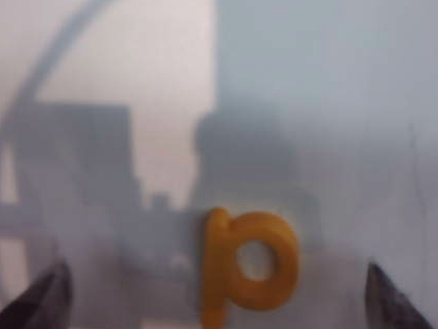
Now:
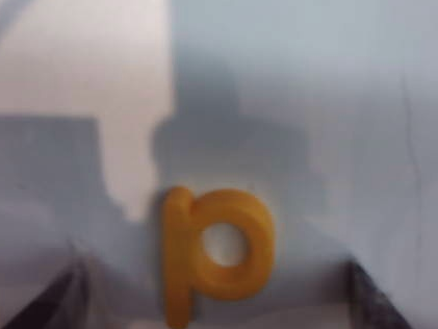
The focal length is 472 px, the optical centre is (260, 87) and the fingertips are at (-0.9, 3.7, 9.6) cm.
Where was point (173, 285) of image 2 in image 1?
[210, 295]
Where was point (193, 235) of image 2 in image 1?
[230, 250]
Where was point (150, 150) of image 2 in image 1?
[196, 174]
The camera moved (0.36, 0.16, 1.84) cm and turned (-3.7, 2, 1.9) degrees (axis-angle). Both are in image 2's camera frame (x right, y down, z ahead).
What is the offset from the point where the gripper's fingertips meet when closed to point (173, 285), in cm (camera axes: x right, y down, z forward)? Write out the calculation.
In image 1: (210, 295)
Lens distortion: small
Corrected for the turn = (210, 295) rotated by (3.7, -2, -1.9) degrees = (201, 262)
Parallax in x = 201 - 173 = 28 px
Pixels from centre = 201 - 260 = -59 px
Depth = (focal length * move right - pixels from centre * move ahead) / parallax = (472 * 0.36 - (-59) * 1.84) / 28 = (169.92 - (-108.56)) / 28 = 278.48 / 28 = 9.9 cm
Right of the camera = (x - centre x) * depth / focal length = (173 - 260) * 9.9 / 472 = -1.8 cm
Down from the camera = (y - centre y) * depth / focal length = (285 - 87) * 9.9 / 472 = 4.2 cm
Offset = (right, down, depth) - fingertips = (-1.8, 4.2, 9.9) - (-0.9, 3.7, 9.6) = (-0.9, 0.5, 0.3) cm
Would the fingertips close on that exact spot? yes
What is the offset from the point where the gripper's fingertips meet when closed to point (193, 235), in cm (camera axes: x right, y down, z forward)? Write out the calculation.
In image 1: (230, 250)
Lens distortion: small
Corrected for the turn = (230, 250) rotated by (3.7, -2, -1.9) degrees = (219, 218)
Parallax in x = 219 - 193 = 26 px
Pixels from centre = 219 - 260 = -41 px
Depth = (focal length * move right - pixels from centre * move ahead) / parallax = (472 * 0.36 - (-41) * 1.84) / 26 = (169.92 - (-75.44)) / 26 = 245.36 / 26 = 9.4 cm
Right of the camera = (x - centre x) * depth / focal length = (193 - 260) * 9.4 / 472 = -1.3 cm
Down from the camera = (y - centre y) * depth / focal length = (235 - 87) * 9.4 / 472 = 2.9 cm
Offset = (right, down, depth) - fingertips = (-1.3, 2.9, 9.4) - (-0.9, 3.7, 9.6) = (-0.4, -0.8, -0.2) cm
Would the fingertips close on that exact spot? yes
